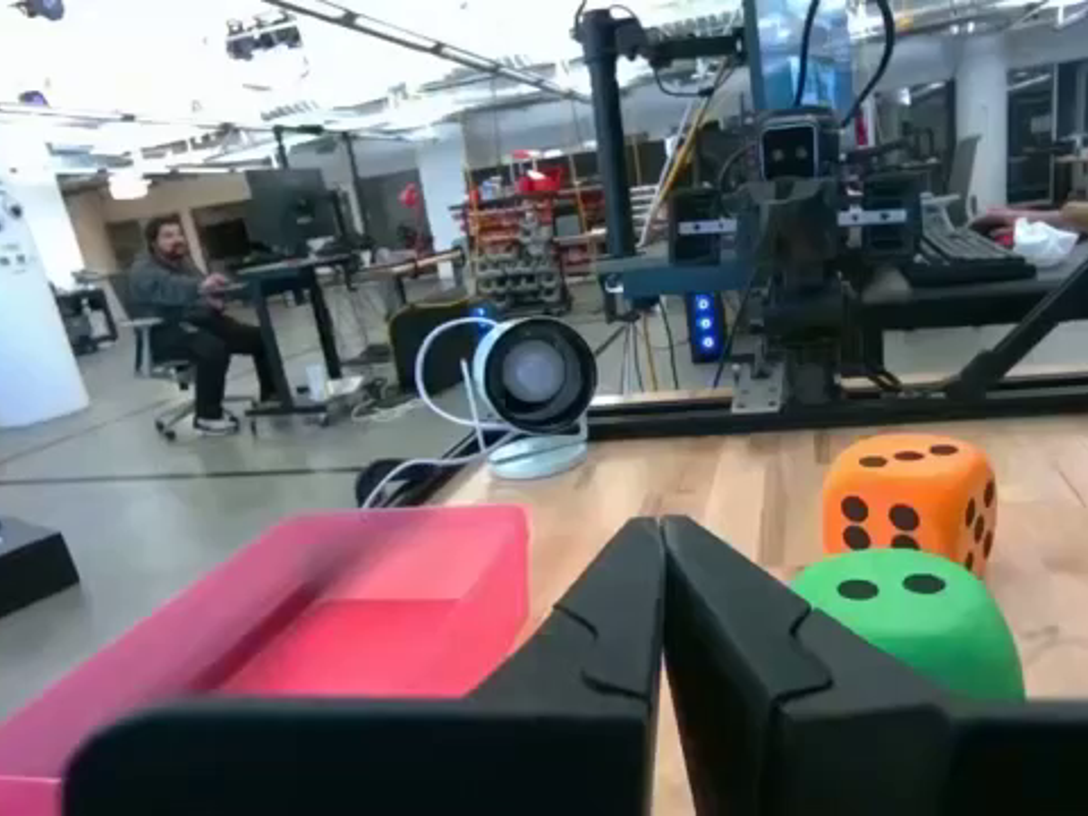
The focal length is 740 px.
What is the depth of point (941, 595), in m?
0.29
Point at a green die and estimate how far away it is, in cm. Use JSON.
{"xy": [907, 599], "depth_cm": 29.5}
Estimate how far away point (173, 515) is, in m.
3.34
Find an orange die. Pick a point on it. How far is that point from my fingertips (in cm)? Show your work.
Where the fingertips would meet: at (661, 543), depth ≈ 11.0 cm
Orange die: at (912, 479), depth ≈ 40.3 cm
Forward = object depth - fingertip depth = 40.3 - 11.0 = 29.3 cm
Right of the fingertips ≈ 16.5 cm
Down from the fingertips ≈ 1.6 cm
Distance = √(forward² + right² + down²) = √(29.3² + 16.5² + 1.6²) = 33.7 cm
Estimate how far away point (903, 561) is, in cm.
32.4
